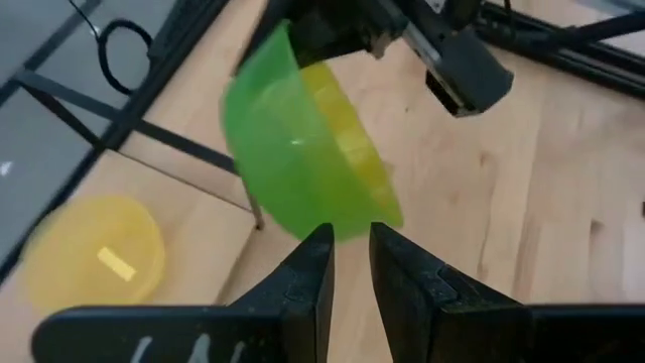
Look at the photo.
Which way should I jog the tool to line it up with the yellow bowl located at (96,263), left or right?
Options: right | left
Answer:
left
Tell me the up/down offset of the yellow bowl located at (96,263) relative to the end effector's line of sight in the wrist image.
Options: down 5.2 inches | up 5.2 inches
Answer:
down 5.2 inches
